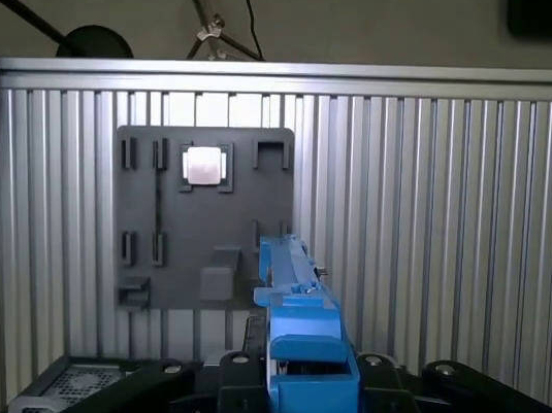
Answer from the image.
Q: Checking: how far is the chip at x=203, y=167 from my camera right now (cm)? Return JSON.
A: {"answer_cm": 46.1}
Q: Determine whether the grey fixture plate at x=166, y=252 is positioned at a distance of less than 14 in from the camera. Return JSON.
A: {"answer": false}
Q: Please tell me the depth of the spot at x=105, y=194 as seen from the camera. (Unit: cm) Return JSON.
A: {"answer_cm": 47.1}
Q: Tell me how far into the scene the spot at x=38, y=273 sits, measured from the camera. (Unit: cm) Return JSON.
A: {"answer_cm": 46.6}
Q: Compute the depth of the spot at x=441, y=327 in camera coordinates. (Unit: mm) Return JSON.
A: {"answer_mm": 503}
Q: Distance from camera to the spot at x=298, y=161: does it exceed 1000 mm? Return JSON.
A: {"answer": false}
